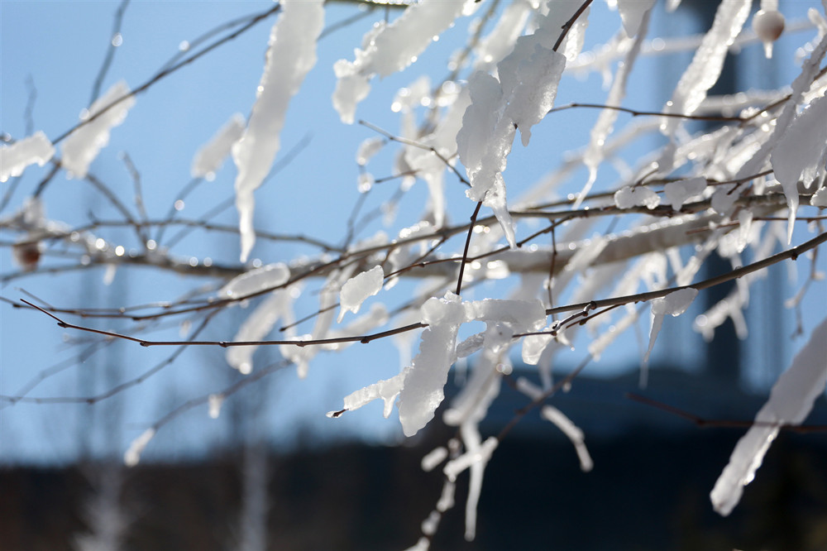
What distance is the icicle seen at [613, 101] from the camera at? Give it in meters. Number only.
0.500
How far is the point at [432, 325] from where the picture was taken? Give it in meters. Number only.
0.338
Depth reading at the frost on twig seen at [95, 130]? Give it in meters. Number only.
0.560
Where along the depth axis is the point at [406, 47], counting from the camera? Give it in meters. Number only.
0.406
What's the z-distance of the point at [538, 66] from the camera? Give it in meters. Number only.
0.327
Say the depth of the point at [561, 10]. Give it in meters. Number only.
0.357
